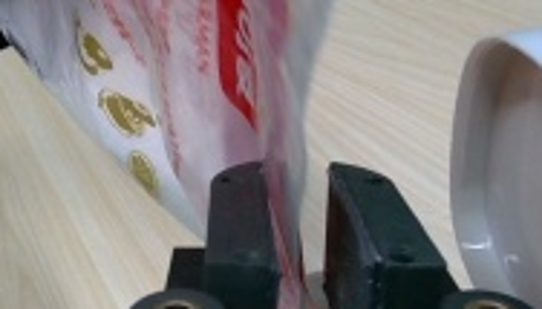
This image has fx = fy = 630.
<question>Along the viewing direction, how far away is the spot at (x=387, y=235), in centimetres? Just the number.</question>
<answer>8.4</answer>
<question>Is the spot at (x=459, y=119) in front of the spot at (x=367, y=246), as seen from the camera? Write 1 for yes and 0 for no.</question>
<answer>0</answer>
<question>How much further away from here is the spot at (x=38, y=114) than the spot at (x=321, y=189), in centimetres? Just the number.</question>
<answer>12.4</answer>
